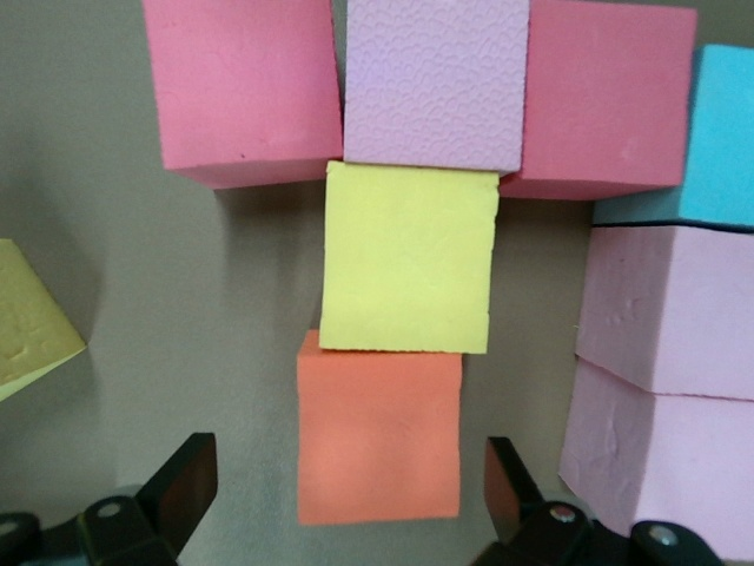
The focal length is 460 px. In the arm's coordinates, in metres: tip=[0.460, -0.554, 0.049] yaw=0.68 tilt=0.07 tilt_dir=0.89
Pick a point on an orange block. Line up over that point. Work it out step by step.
Orange block: pixel (377, 429)
Where the gripper would land: (351, 460)
Error right in the picture: about 0.009 m
Error up in the picture: about 0.012 m
Picture right, in the arm's axes = (cos(yaw), sin(yaw)) = (cos(0.68), sin(0.68)) = (0.778, 0.629)
Picture up, in the arm's axes = (-sin(yaw), cos(yaw)) = (-0.629, 0.778)
Move = error right * picture right + error up * picture up = 0.009 * (0.778, 0.629) + 0.012 * (-0.629, 0.778) = (-0.001, 0.015) m
New position = tip + move = (0.460, -0.554) + (-0.001, 0.015) = (0.459, -0.539) m
Distance to move = sqrt((-0.001)^2 + 0.015^2) = 0.015 m
Lined up before the move (within 0.02 m)? 0.015 < 0.02, so yes
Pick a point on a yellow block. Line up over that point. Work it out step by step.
Yellow block: pixel (410, 256)
Where the gripper would land: (351, 460)
Error right in the picture: about 0.021 m
Error up in the picture: about 0.073 m
Picture right, in the arm's axes = (cos(yaw), sin(yaw)) = (cos(0.68), sin(0.68)) = (0.778, 0.629)
Picture up, in the arm's axes = (-sin(yaw), cos(yaw)) = (-0.629, 0.778)
Move = error right * picture right + error up * picture up = 0.021 * (0.778, 0.629) + 0.073 * (-0.629, 0.778) = (-0.030, 0.070) m
New position = tip + move = (0.460, -0.554) + (-0.030, 0.070) = (0.430, -0.484) m
Distance to move = sqrt((-0.030)^2 + 0.070^2) = 0.076 m
Lined up before the move (within 0.02 m)? 0.076 >= 0.02, so no
